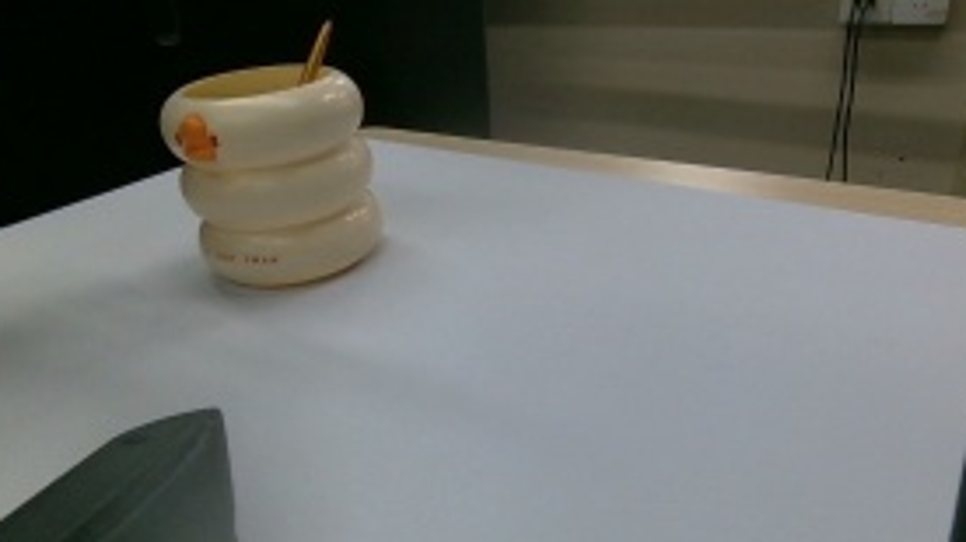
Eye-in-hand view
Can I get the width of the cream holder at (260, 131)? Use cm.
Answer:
Just about 9.6 centimeters.
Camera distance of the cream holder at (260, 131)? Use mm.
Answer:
Approximately 360 millimeters.
